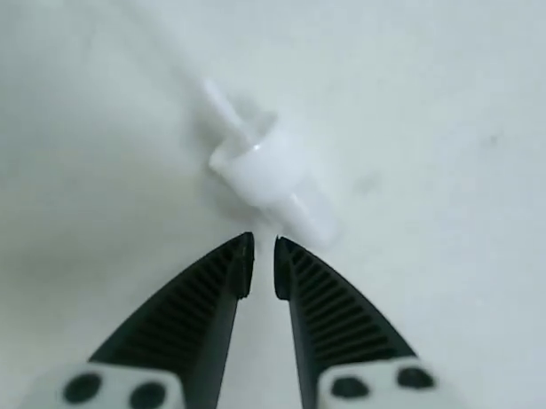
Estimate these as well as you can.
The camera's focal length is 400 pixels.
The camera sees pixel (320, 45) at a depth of 14.2cm.
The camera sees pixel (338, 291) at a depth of 10.6cm.
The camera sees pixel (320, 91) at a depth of 14.7cm.
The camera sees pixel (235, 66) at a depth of 13.9cm.
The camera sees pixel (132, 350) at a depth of 8.7cm.
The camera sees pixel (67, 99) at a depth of 13.3cm.
